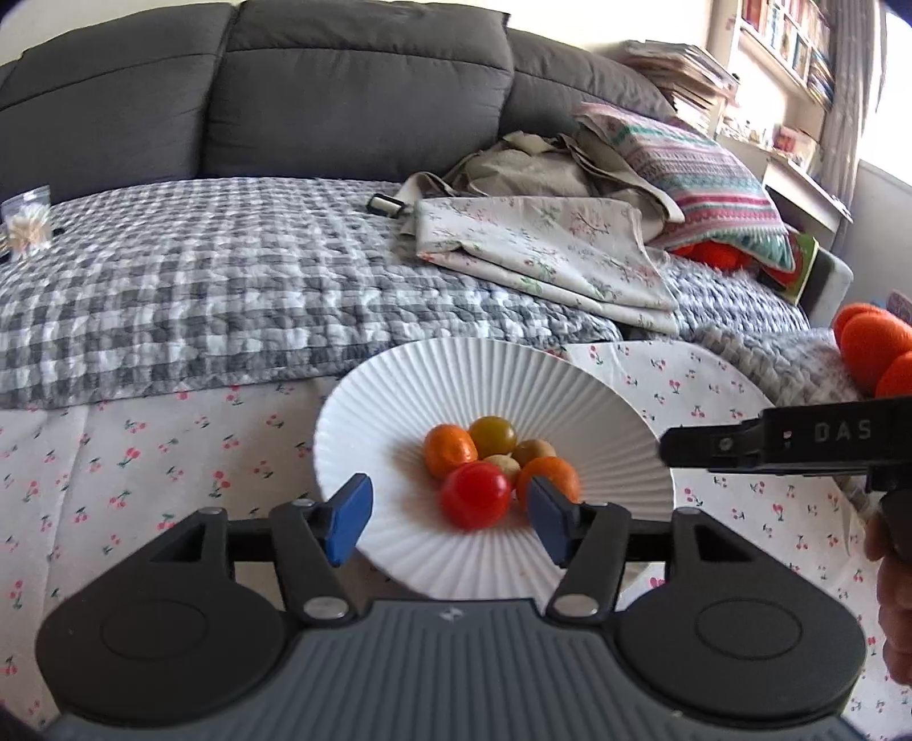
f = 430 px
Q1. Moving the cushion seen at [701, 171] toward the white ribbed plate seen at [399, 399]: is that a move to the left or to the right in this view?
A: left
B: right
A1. A

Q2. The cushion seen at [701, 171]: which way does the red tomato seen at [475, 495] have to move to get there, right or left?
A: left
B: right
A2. B

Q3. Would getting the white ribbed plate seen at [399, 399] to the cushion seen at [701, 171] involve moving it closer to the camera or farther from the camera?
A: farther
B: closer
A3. A

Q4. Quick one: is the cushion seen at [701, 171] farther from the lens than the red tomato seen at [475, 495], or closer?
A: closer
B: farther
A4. B

